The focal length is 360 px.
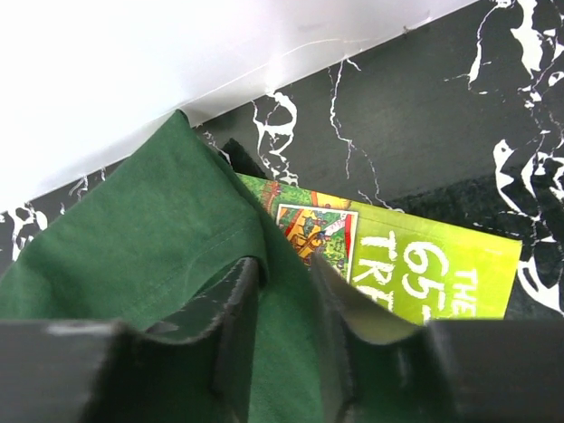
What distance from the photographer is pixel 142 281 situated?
0.179 meters

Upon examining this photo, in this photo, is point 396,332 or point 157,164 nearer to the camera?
point 396,332

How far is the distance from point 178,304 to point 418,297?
0.364 ft

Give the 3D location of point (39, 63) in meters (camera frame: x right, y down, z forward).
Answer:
(-0.096, -0.058, 0.140)

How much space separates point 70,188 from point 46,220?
0.106ft

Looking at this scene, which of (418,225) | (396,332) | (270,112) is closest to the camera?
(396,332)

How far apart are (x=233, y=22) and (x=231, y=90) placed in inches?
2.01

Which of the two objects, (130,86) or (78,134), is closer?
(130,86)

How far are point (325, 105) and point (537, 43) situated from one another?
10.1cm

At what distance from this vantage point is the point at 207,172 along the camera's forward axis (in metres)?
0.175

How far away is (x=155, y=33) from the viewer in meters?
0.140

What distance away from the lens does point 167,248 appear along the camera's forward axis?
176 mm

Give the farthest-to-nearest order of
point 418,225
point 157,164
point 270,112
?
point 270,112
point 157,164
point 418,225

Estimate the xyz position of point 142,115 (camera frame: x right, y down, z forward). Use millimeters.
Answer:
(-77, -53, 197)

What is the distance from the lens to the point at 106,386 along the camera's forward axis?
0.032 m

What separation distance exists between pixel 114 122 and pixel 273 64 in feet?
0.307

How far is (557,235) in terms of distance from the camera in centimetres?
15.2

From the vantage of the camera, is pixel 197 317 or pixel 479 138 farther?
pixel 479 138

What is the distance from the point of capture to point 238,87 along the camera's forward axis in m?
0.194

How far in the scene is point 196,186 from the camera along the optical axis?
0.573ft

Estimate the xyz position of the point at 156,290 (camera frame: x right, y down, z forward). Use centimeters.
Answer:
(-6.3, 3.9, 17.7)

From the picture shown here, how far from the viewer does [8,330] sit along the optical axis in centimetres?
3.4

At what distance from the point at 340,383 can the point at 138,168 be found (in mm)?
159
